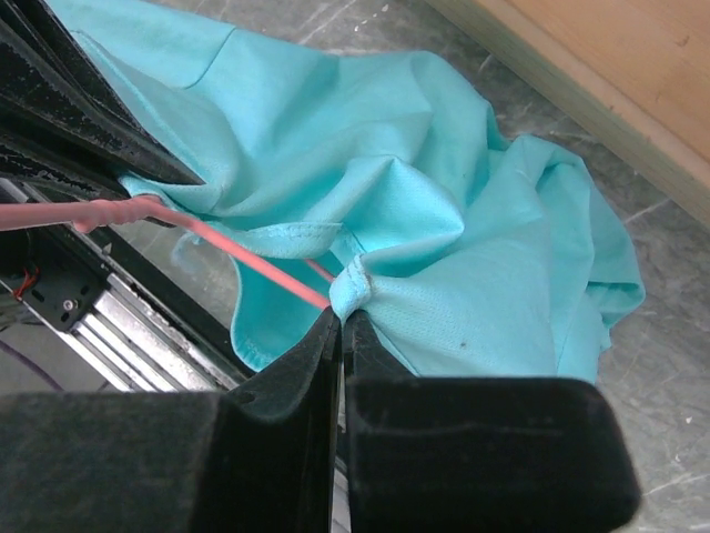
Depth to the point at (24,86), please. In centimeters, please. 9.7
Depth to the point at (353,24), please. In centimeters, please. 39.1
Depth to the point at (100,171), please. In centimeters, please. 11.9
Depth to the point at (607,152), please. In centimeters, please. 37.6
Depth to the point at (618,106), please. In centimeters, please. 32.4
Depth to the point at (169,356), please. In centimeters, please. 43.0
